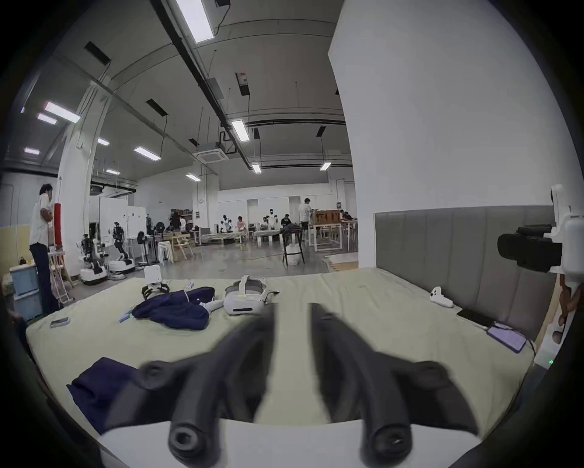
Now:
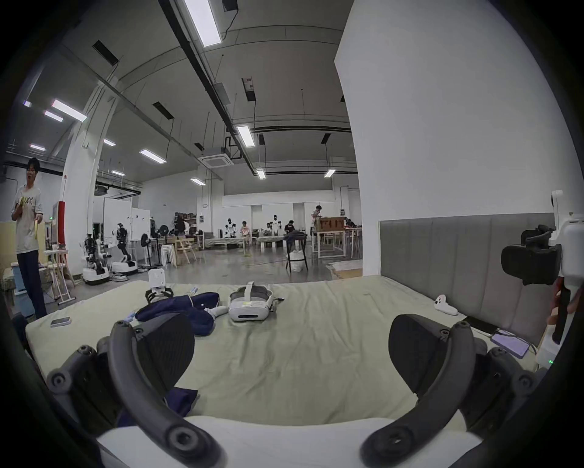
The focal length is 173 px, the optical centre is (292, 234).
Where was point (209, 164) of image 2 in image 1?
[204, 160]
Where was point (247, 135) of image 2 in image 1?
[241, 129]
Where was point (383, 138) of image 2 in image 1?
[377, 130]
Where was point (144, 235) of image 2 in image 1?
[140, 233]
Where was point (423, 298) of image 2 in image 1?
[419, 290]
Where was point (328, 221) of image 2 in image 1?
[325, 214]
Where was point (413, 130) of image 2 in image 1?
[407, 122]
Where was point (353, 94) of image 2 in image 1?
[347, 89]
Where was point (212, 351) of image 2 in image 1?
[207, 344]
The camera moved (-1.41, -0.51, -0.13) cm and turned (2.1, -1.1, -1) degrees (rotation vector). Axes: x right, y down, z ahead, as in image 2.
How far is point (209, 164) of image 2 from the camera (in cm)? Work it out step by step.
In image 1: (204, 160)
Lens distortion: too large to triangulate
Estimated depth ≈ 555.0 cm
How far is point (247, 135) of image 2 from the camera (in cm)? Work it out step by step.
In image 1: (241, 129)
Lens distortion: too large to triangulate
Estimated depth ≈ 417.3 cm
